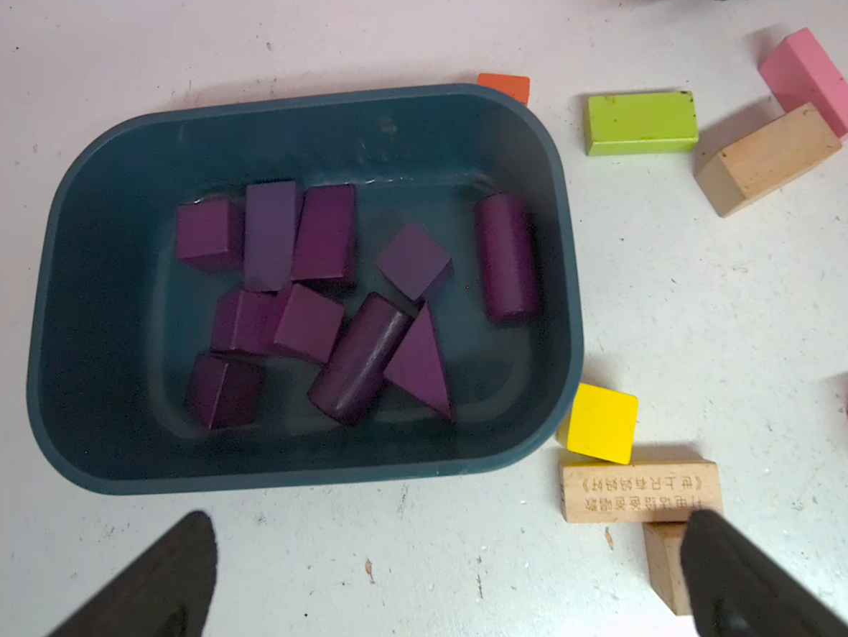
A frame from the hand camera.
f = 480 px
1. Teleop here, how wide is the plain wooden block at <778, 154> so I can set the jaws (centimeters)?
3.0 centimeters
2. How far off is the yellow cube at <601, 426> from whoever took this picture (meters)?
0.225 meters
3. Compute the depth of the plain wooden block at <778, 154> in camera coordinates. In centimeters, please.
25.1 centimeters
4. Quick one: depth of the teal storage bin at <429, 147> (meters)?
0.267 meters
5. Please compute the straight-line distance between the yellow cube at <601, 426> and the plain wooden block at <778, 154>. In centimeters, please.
16.2 centimeters
